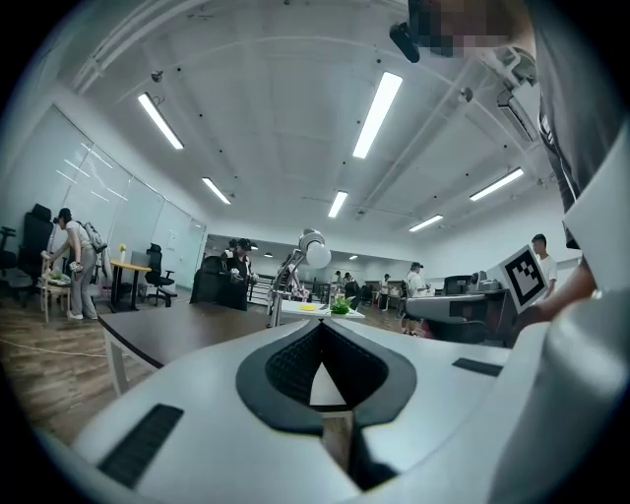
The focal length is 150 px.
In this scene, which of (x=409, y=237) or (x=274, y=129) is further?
(x=409, y=237)

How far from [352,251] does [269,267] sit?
2.926 meters

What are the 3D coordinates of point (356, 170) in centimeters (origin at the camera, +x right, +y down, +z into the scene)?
(93.1, -183.5, 313.1)

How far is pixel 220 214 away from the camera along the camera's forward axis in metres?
4.564

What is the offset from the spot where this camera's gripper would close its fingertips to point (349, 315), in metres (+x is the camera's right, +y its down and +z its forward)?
(0.311, 0.571, 1.222)

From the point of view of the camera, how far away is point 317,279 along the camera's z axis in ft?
16.227

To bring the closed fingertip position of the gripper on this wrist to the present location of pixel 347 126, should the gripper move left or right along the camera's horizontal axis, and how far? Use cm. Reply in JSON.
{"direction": "right", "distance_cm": 53.5}

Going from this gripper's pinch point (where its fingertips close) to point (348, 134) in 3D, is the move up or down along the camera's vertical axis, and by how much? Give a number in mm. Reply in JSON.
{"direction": "up", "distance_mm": 2148}

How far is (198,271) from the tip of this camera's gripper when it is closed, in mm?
1360

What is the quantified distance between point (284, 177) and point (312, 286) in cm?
338.2

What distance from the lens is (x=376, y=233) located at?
5.181 meters

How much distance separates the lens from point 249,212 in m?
4.729

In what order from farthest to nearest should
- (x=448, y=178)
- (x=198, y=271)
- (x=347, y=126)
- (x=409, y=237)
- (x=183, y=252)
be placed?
(x=409, y=237), (x=183, y=252), (x=448, y=178), (x=347, y=126), (x=198, y=271)

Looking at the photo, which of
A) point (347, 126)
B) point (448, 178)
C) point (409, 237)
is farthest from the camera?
point (409, 237)

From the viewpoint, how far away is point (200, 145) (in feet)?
7.792

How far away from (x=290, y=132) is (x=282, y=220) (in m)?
2.853

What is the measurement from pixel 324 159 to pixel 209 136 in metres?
2.550

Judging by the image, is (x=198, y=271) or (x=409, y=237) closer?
(x=198, y=271)

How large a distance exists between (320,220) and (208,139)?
3885 mm

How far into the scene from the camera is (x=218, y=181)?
12.169 ft

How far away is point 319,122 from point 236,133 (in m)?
1.682

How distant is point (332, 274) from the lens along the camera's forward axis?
5.030 meters

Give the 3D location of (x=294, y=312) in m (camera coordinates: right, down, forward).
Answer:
(-0.195, 0.563, 1.272)

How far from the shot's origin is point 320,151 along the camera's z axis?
2.754 meters

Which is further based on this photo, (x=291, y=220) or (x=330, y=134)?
(x=291, y=220)

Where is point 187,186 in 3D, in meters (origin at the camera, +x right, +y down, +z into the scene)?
(-3.409, -1.687, 3.024)

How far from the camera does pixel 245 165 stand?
331.5cm
